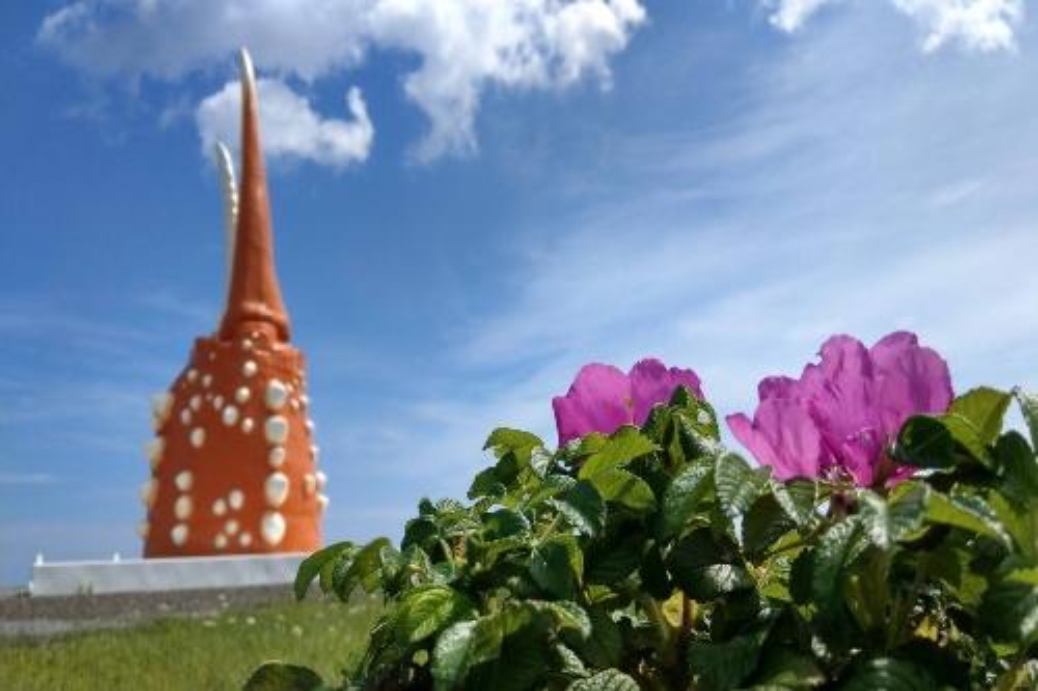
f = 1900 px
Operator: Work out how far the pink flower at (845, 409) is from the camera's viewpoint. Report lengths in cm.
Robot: 67.5
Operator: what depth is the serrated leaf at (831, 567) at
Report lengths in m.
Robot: 0.599
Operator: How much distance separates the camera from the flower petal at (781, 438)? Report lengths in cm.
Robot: 67.5
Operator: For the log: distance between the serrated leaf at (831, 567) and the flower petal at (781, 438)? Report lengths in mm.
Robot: 85
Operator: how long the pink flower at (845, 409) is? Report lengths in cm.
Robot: 7.6
